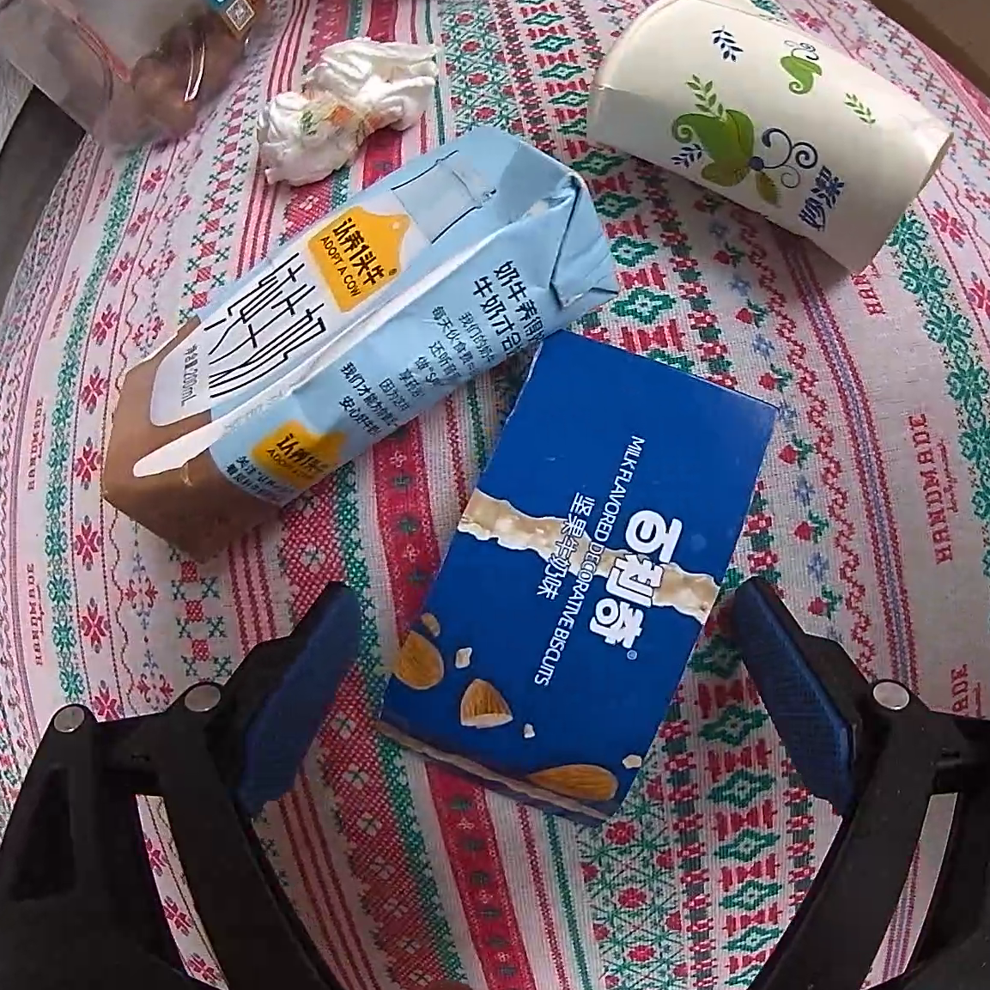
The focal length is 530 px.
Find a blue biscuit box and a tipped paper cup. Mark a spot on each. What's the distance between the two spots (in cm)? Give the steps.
Blue biscuit box: pixel (590, 558), depth ≈ 10.3 cm
Tipped paper cup: pixel (762, 121), depth ≈ 9.7 cm
Gap in the image plane ≈ 10.5 cm
Depth gap = 10.3 - 9.7 = 0.6 cm
Total distance = sqrt(gap in the image plane^2 + depth gap^2) = sqrt(10.5^2 + 0.6^2) = 10.5 cm
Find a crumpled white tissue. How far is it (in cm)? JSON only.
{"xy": [341, 109], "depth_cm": 13.0}
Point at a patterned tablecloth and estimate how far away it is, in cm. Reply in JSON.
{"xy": [941, 414], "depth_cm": 11.8}
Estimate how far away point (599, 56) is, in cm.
16.1
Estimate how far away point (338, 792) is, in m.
0.111
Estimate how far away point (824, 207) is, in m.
0.102
